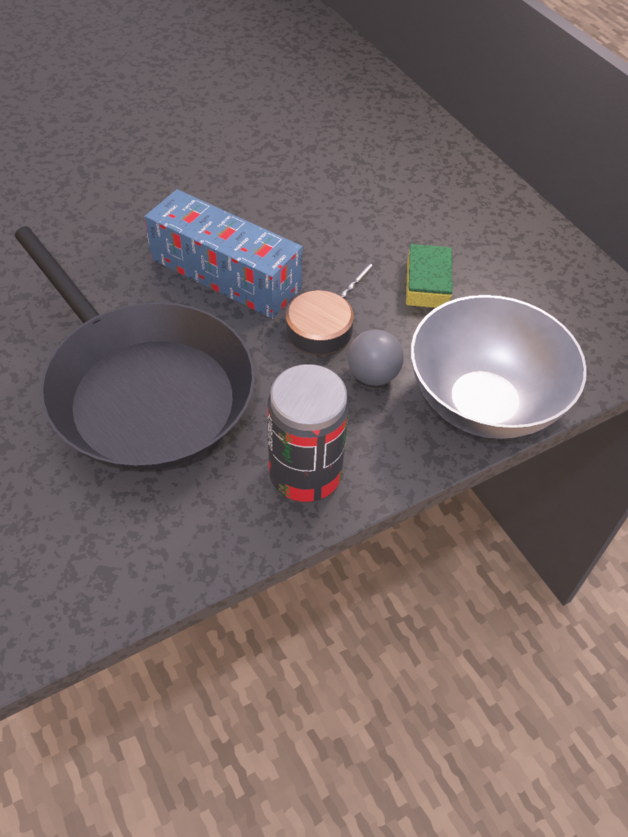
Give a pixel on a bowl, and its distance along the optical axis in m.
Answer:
[497,365], 1.007 m

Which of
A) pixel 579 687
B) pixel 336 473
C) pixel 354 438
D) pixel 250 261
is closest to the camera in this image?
pixel 336 473

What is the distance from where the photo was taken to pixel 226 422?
0.94 m

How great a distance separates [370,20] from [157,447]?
94.4cm

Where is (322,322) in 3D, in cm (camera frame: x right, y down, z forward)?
(1.1, -11.8, 100.4)

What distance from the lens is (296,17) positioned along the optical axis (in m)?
1.52

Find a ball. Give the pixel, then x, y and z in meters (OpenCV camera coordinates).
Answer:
[375,357], at (0.071, -0.070, 0.941)

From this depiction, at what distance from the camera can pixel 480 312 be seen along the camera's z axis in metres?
0.99

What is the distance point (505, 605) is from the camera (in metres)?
1.63

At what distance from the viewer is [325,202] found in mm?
1198

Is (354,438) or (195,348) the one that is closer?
(354,438)

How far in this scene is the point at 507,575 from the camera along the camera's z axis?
1.67m

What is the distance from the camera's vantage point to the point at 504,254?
44.92 inches

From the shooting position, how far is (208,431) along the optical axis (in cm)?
93.7

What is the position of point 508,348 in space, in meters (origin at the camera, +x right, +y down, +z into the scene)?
(0.239, -0.086, 1.004)

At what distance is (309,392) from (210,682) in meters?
0.90

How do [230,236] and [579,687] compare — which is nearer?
[230,236]

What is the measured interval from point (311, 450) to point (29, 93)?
0.91m

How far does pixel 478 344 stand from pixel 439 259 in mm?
146
